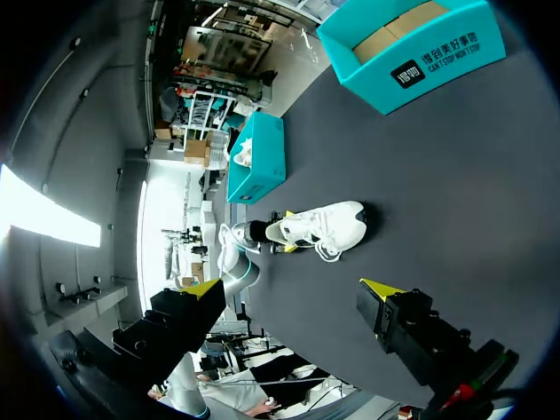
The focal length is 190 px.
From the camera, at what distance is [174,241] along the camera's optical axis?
5.332ft

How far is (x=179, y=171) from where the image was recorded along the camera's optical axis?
15.087 feet

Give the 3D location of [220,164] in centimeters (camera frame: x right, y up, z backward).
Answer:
(-98.2, 74.3, -289.9)

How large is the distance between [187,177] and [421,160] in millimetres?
4532

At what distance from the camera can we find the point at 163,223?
4187 mm

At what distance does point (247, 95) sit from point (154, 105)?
2811 millimetres

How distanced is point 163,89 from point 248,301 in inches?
140.42

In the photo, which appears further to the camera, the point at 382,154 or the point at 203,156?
the point at 203,156

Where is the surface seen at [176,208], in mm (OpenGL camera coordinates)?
(-2747, 59, -4385)

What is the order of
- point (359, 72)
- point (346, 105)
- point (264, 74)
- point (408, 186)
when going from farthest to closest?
point (264, 74) > point (346, 105) > point (408, 186) > point (359, 72)

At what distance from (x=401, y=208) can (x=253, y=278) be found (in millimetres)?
589

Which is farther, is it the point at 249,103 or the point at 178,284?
the point at 249,103

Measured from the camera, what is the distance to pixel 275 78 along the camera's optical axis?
296.2 centimetres

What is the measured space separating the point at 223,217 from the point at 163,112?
9.151 feet

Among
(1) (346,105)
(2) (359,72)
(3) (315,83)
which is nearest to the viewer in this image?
(2) (359,72)

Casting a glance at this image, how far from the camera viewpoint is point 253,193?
32.35 inches

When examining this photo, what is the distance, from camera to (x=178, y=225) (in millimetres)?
4335

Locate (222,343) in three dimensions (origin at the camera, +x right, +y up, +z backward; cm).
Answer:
(-81.3, -178.0, -196.0)

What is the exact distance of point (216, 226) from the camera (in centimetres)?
204.2

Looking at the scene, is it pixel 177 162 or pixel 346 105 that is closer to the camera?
pixel 346 105

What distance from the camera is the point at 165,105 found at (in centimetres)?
253.5

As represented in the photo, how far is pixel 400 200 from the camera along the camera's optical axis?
0.977 ft

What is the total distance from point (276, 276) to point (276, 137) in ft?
1.83
